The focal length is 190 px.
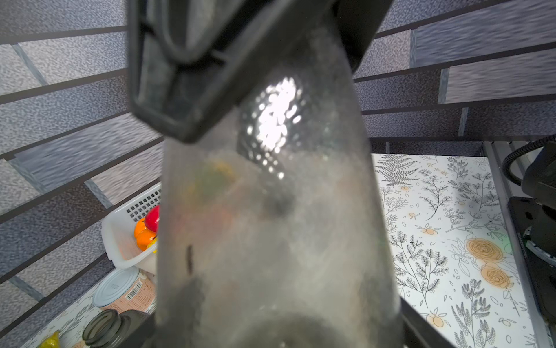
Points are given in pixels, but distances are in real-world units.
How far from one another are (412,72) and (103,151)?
795mm

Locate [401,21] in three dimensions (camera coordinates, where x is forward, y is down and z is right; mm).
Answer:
(456, -333, 282)

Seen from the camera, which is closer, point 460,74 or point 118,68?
point 460,74

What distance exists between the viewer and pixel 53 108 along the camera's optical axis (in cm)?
41.4

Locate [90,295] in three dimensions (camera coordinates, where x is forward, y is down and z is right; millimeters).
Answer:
(428, 251, -420)

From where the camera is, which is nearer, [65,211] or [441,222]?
[441,222]

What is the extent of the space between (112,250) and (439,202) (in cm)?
61.8

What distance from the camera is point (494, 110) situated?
44.7cm

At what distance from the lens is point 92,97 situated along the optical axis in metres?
0.459

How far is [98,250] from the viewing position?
1.592 feet

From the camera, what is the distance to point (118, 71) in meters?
0.494

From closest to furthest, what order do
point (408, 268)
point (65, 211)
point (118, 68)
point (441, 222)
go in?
point (408, 268), point (441, 222), point (65, 211), point (118, 68)

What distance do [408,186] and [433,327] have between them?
1.436 ft

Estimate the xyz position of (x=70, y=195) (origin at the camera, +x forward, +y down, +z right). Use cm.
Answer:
(44.2, 4.7, -47.8)

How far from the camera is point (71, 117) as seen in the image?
43.6 cm

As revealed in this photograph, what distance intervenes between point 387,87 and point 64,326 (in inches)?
35.09

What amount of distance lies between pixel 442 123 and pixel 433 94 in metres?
0.079

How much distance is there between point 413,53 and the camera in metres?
0.475

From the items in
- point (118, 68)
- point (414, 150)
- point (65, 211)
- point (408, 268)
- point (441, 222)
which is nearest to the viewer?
point (408, 268)

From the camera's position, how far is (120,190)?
51.4cm

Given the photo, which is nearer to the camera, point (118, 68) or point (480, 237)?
point (480, 237)

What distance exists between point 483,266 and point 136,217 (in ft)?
2.313

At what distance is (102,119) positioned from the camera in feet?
1.564
